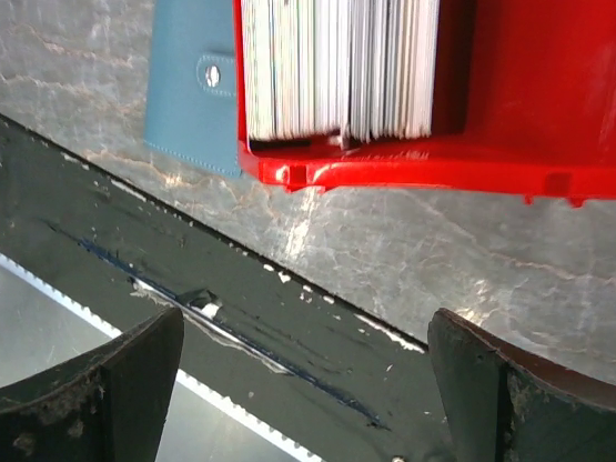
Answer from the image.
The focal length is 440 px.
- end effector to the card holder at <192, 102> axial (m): 0.15
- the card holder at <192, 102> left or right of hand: left
